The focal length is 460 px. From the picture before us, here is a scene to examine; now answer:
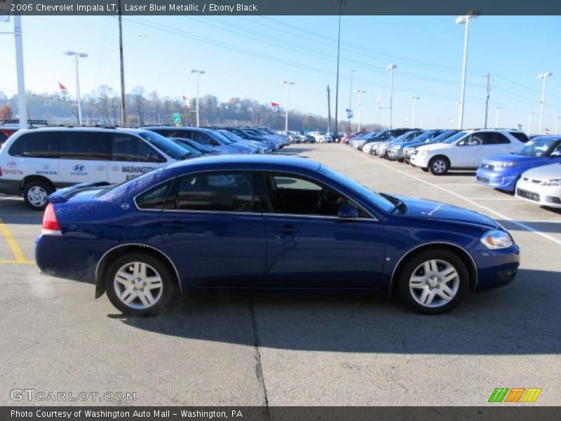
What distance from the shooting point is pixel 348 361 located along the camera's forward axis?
360cm

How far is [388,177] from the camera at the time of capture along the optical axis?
16.8 metres

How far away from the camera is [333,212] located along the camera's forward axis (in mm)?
4387

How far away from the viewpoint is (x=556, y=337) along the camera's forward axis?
13.1 ft

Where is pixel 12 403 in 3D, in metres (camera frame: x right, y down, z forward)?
(-1.77, 1.28, 3.03)

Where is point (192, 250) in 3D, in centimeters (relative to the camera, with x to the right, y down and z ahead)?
(-82, 37, 427)

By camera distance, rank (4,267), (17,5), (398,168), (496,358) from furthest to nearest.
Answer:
(398,168)
(17,5)
(4,267)
(496,358)

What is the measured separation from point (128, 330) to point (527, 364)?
132 inches

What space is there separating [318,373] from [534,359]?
1.74 m

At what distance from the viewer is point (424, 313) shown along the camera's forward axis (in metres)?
4.43

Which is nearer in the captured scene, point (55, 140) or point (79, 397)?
point (79, 397)

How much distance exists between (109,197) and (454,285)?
347 cm

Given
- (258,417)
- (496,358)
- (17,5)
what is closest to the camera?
(258,417)

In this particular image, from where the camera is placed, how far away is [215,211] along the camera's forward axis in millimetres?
4340

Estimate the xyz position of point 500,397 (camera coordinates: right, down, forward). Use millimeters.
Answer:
(1509, 1283, 3139)

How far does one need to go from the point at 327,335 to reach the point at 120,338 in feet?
5.89

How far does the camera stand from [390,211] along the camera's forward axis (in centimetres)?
451

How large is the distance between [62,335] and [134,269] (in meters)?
0.82

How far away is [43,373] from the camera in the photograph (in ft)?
11.1

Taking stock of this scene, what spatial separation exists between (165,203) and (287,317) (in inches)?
63.0

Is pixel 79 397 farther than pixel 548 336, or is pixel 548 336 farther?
pixel 548 336

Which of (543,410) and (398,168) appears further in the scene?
(398,168)

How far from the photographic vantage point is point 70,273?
14.4 feet
